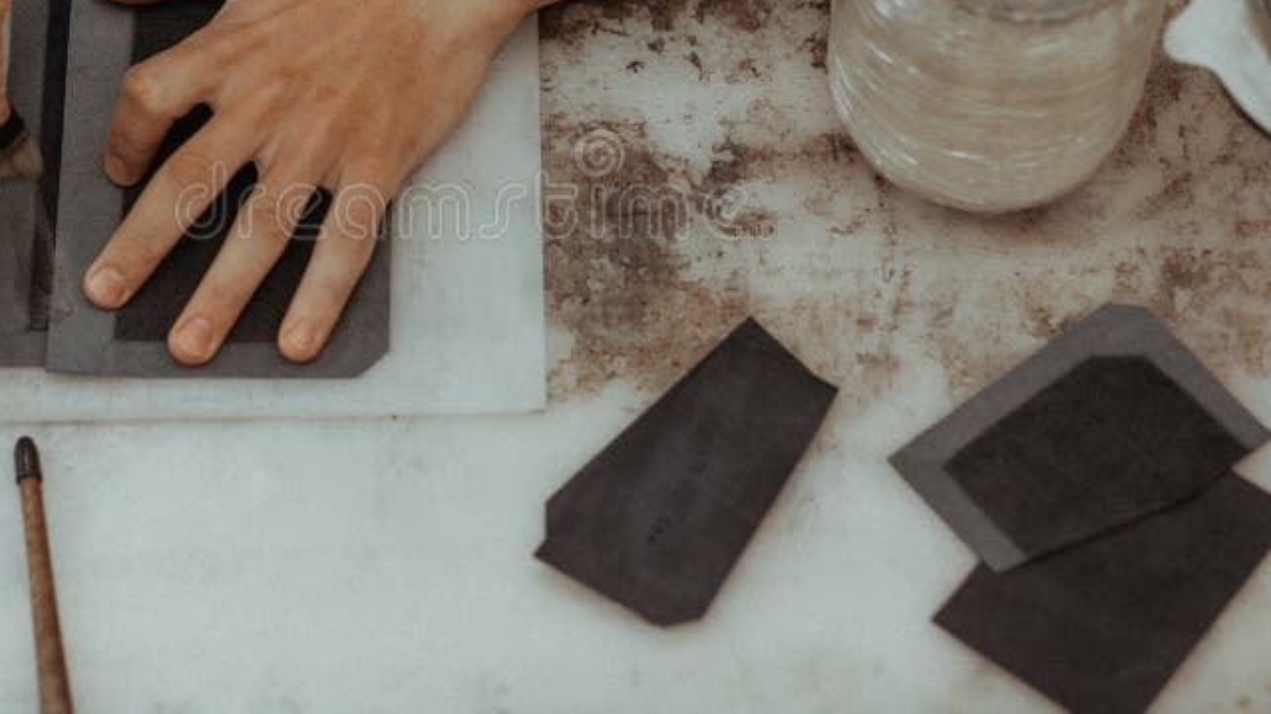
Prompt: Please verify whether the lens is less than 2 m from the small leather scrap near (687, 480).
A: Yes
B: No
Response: A

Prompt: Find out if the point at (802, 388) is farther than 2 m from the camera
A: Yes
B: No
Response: B

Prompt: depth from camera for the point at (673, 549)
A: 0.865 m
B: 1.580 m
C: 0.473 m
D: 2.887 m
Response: A

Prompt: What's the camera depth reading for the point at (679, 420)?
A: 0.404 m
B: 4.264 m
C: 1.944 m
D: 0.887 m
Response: D

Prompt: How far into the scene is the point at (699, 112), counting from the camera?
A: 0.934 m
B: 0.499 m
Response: A

